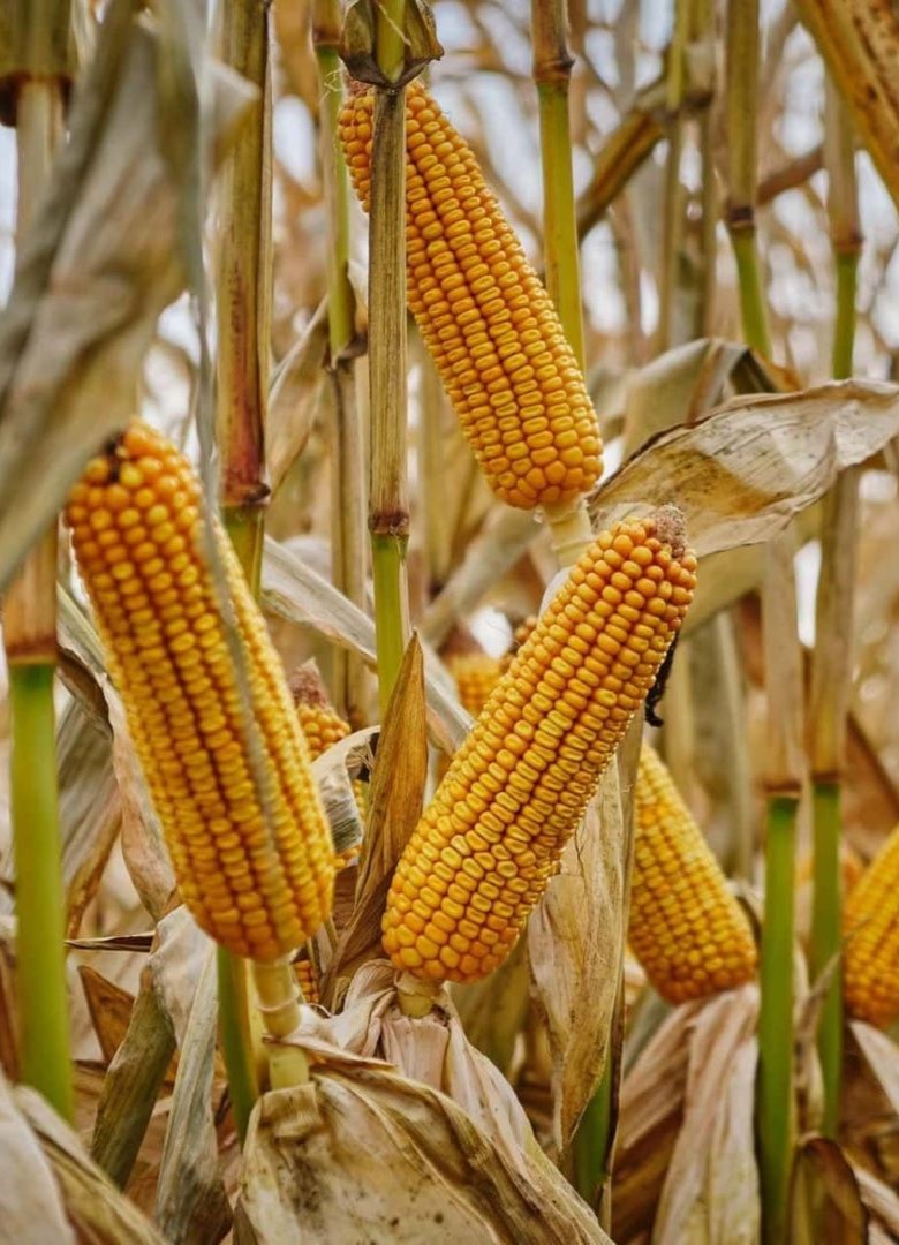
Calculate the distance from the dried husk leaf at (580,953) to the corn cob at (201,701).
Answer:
279 mm
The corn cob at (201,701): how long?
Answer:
172 mm
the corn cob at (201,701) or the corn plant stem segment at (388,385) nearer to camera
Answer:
the corn cob
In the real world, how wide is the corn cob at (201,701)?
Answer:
51 mm
